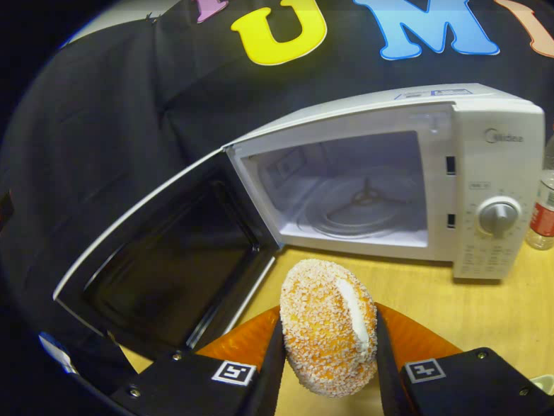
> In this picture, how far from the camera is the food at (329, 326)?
I'd estimate 98 millimeters.
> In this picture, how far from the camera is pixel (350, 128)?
I'd estimate 211 millimeters.
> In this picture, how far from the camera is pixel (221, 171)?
I'd estimate 336 millimeters.
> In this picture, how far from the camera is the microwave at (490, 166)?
I'd estimate 119 millimeters.
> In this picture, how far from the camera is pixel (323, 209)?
I'd estimate 412 millimeters.
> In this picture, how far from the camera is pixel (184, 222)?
I'd estimate 283 millimeters.
